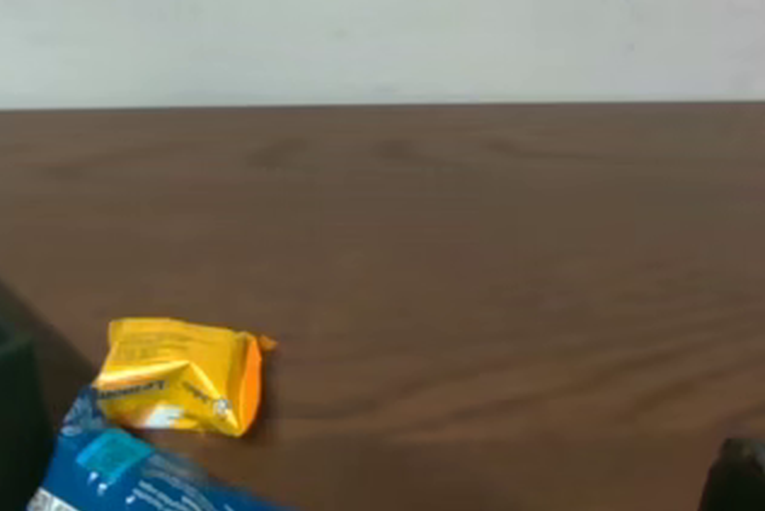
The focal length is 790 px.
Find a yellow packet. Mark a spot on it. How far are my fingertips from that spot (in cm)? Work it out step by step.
Where the fingertips would meet: pixel (315, 501), depth ≈ 9.5 cm
Yellow packet: pixel (175, 383), depth ≈ 30.8 cm
Ahead = object depth - fingertip depth = 30.8 - 9.5 = 21.3 cm
Right of the fingertips ≈ -5.5 cm
Down from the fingertips ≈ 3.2 cm
Distance = sqrt(ahead^2 + right^2 + down^2) = sqrt(21.3^2 + (-5.5)^2 + 3.2^2) = 22.2 cm
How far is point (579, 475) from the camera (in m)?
0.302
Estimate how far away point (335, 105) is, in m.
0.616
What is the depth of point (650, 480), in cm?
30.1
